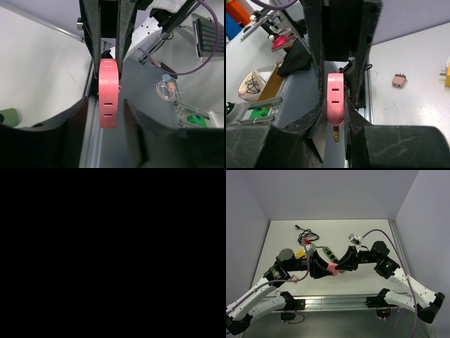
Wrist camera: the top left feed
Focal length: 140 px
camera range to the plug @ <107, 95>: 127 millimeters
camera range to the point at <138, 44>: 476 millimeters
camera range to the point at <16, 107>: 407 millimeters
